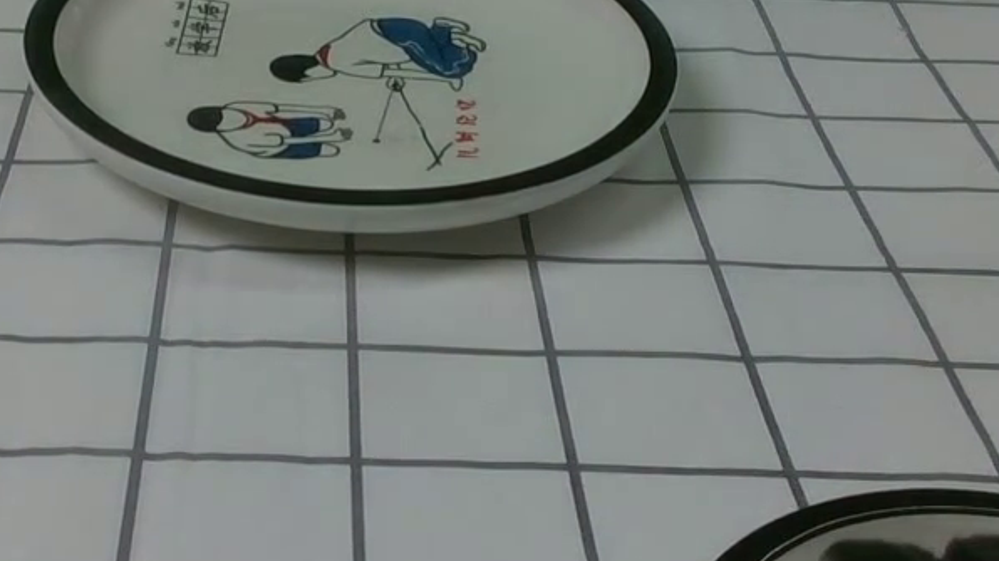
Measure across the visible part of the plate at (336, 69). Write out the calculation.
Actual size ~ 18.3 cm
Edge pixels: (26, 54), (672, 84)
Apparent size = sqrt((672 - 26)**2 + (84 - 54)**2) = 647 px
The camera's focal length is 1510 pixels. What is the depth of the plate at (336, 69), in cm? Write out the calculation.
Depth = focal length * actual size / apparent size = 1510 * 18.3 / 647 = 42.7 cm
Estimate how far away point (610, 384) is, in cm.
35.5
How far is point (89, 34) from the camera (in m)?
0.457
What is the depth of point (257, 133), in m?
0.429
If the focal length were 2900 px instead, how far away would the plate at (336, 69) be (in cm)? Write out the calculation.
Depth = focal length * actual size / apparent size = 2900 * 18.3 / 647 = 82.0 cm
